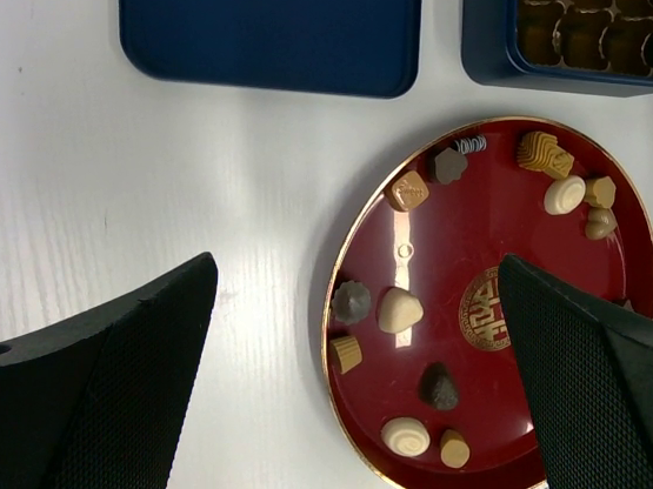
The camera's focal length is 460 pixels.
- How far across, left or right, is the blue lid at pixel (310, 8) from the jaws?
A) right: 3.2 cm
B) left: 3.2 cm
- B)
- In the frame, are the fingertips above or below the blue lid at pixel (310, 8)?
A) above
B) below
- B)
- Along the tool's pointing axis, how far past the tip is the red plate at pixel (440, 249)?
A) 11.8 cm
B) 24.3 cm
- A)
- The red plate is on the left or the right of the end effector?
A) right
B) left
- A)
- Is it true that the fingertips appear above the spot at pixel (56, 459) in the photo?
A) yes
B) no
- A)
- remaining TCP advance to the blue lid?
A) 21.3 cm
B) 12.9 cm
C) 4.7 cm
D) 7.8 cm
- A)
